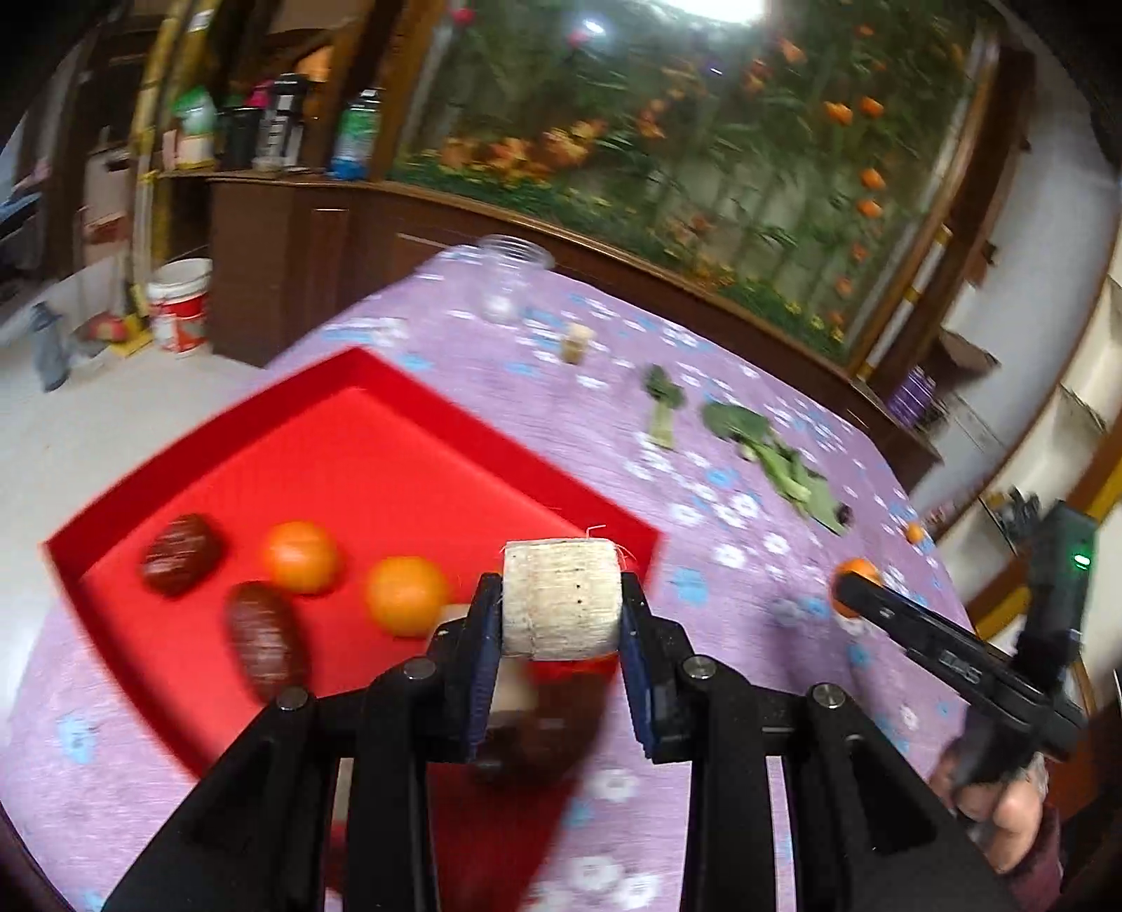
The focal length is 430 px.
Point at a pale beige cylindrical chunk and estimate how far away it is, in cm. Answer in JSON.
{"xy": [562, 597], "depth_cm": 10.5}
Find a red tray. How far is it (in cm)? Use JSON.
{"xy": [365, 457], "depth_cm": 23.5}
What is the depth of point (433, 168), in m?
1.06
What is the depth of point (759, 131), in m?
0.91
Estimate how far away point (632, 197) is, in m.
1.12
